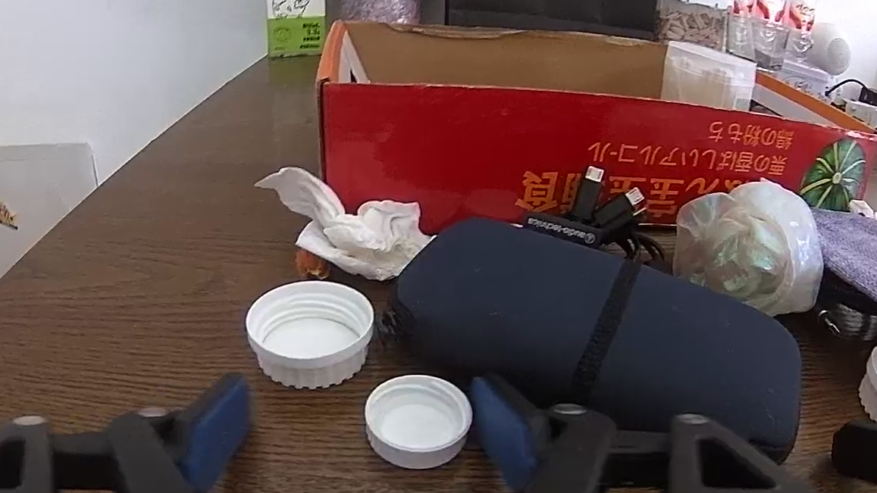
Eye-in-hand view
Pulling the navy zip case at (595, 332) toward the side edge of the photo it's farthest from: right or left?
left
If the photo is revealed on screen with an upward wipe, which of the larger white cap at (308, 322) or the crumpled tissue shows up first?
the larger white cap
